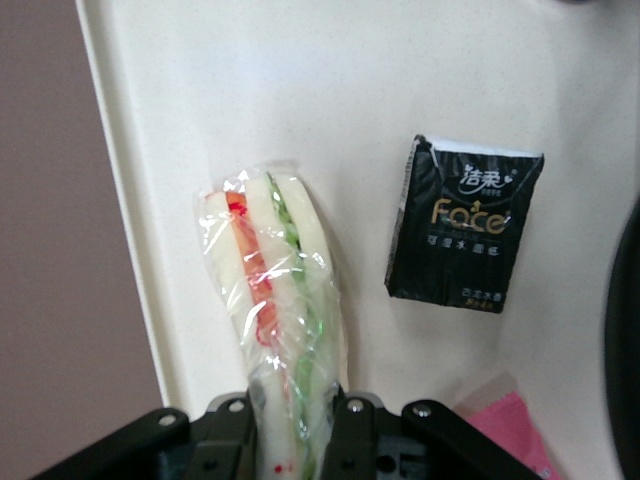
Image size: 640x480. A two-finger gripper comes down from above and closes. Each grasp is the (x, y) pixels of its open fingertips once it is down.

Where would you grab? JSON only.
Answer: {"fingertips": [[371, 210], [524, 234]]}

